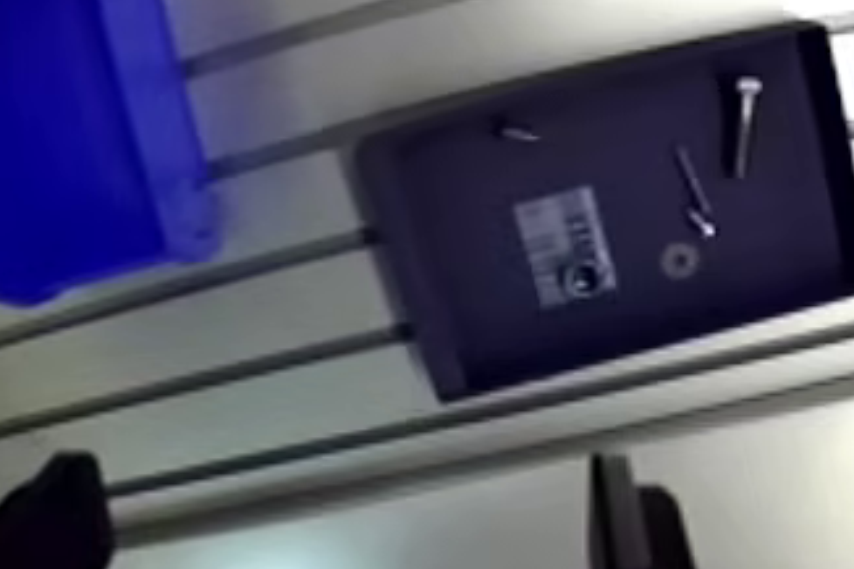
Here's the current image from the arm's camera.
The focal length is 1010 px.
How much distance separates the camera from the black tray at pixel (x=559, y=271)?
approx. 46.3 centimeters
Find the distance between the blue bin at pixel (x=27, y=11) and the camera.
approx. 41.6 centimeters
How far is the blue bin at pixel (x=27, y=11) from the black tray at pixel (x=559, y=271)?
approx. 28.5 centimeters
